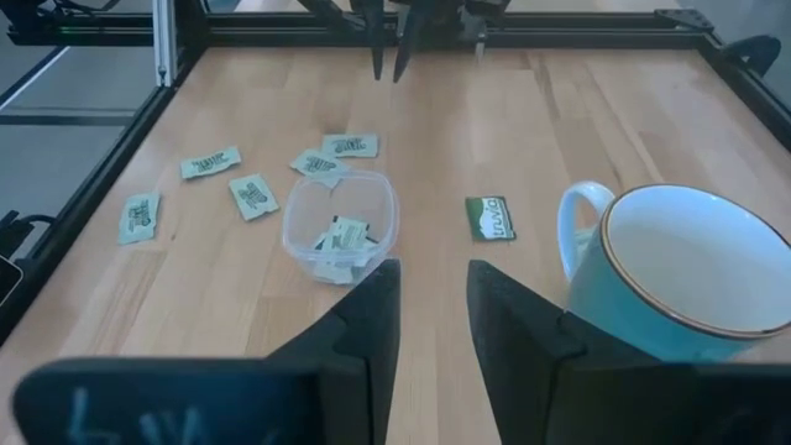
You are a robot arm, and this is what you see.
How far does the hand need to go straight ahead to be even with the cup at (x=630, y=297)?
7.5 cm.
Aligning with the cup at (x=630, y=297). Lateral correction? Vertical correction?
Right by 10.6 cm / down by 4.8 cm.
